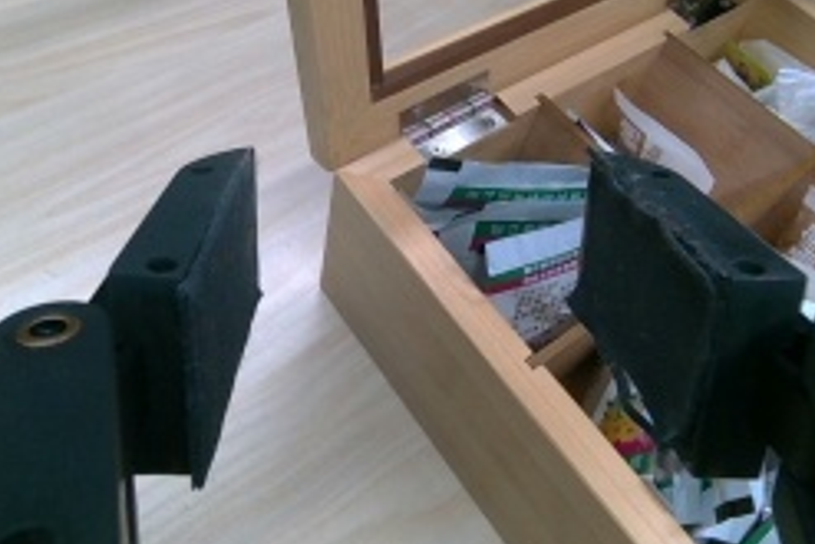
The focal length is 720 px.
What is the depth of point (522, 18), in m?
0.25
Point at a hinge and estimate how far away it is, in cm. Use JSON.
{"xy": [456, 117], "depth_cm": 23.8}
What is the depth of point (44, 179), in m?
0.29
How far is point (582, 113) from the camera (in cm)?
26.6
